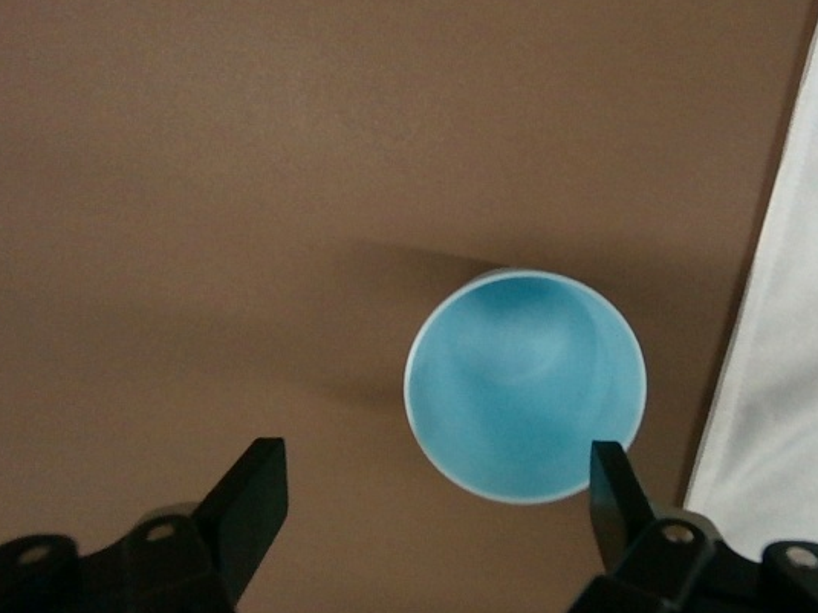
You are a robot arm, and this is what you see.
Input: Does reaching the cup at 523,382 mean moving the hand left or right?
Output: right
Input: Would the hand remain short of the cup at 523,382 following a 2 inches forward move along its axis?
Output: yes
